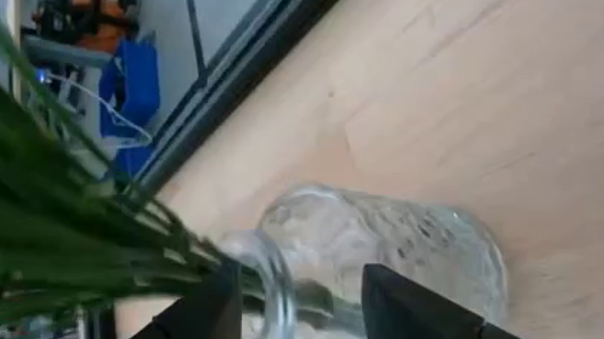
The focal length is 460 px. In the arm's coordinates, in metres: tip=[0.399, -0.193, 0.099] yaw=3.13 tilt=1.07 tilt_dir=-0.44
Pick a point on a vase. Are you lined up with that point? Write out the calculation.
Vase: at (331, 229)
Going straight down, the gripper lands at: (534, 257)
Error right in the picture ≈ -0.018 m
Error up in the picture ≈ 0.011 m
Picture right, in the arm's axes = (cos(yaw), sin(yaw)) = (cos(3.13), sin(3.13)) = (-1.000, 0.012)
Picture up, in the arm's axes = (-sin(yaw), cos(yaw)) = (-0.012, -1.000)
Move = error right · picture right + error up · picture up = -0.018 · (-1.000, 0.012) + 0.011 · (-0.012, -1.000) = (0.018, -0.011) m
Goal = tip + move = (0.399, -0.193) + (0.018, -0.011) = (0.417, -0.204) m
Length of the move = √(0.018² + (-0.011)²) = 0.021 m
Lined up (within 0.02 m)? 0.021 ≥ 0.02, so no
